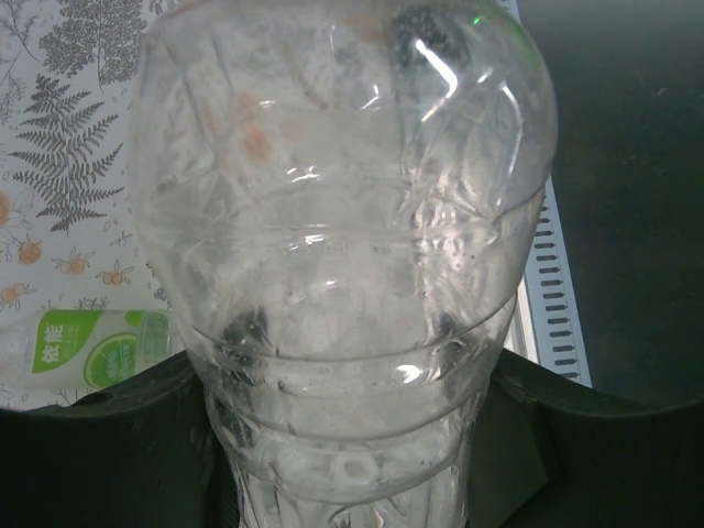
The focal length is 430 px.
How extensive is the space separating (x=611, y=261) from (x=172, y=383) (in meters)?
0.394

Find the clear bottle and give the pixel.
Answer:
[342,219]

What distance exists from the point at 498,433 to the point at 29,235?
0.423 m

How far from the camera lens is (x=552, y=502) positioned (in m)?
0.066

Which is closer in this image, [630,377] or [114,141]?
[630,377]

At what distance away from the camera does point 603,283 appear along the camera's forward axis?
372 mm

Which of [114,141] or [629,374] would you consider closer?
[629,374]

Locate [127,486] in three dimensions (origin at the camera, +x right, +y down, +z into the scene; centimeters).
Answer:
(-3.4, 3.4, 6.5)

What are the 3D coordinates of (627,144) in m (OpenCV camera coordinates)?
(0.261, -0.112, 0.399)

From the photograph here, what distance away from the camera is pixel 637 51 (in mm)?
419

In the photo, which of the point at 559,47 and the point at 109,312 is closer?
the point at 109,312

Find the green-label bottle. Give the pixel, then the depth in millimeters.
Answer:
(83,353), 296 millimeters

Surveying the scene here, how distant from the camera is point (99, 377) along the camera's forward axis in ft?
0.967

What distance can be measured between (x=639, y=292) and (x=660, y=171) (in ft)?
0.387

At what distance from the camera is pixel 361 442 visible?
84mm

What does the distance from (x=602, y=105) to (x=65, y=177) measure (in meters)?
0.502

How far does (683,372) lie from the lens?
35.7 cm

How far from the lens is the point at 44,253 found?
14.49 inches

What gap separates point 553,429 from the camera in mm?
61
